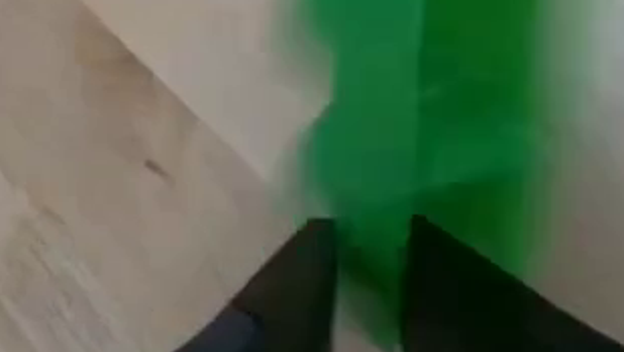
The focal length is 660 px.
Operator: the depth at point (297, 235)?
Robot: about 0.097 m
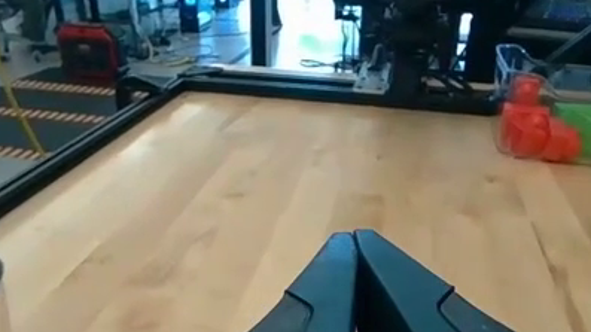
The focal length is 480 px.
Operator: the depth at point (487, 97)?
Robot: about 0.730 m
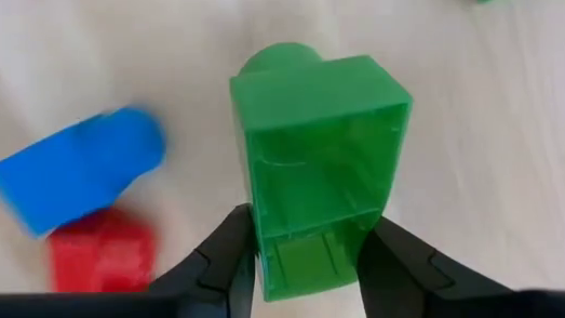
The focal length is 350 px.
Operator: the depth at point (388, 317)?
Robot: about 0.079 m
